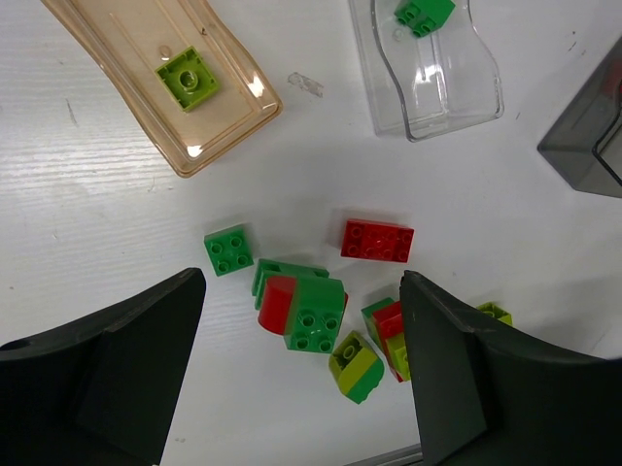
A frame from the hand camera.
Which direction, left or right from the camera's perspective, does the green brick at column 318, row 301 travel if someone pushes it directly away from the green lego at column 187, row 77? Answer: Right.
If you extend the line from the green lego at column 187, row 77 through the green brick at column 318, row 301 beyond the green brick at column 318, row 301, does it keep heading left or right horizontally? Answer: Right.
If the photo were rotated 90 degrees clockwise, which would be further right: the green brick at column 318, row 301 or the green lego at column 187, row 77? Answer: The green lego.
